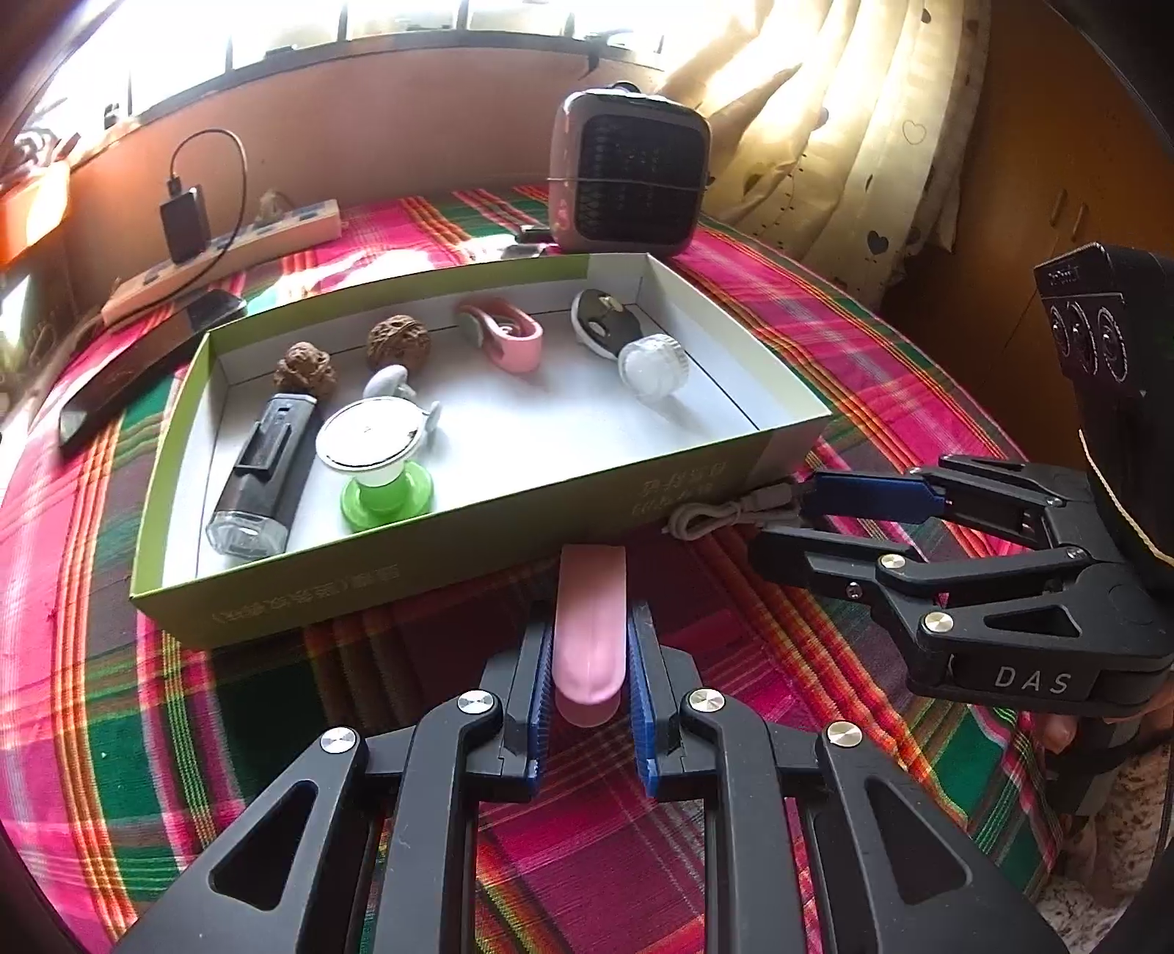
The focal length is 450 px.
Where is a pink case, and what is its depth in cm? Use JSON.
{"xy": [591, 624], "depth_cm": 10.6}
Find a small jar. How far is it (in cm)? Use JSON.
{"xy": [654, 368], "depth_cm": 18.2}
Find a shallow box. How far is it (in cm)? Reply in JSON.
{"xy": [470, 529], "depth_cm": 11.2}
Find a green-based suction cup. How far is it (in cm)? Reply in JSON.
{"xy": [382, 456], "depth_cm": 11.5}
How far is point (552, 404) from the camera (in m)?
0.187
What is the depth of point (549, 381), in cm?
19.6
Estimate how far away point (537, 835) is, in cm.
9.0
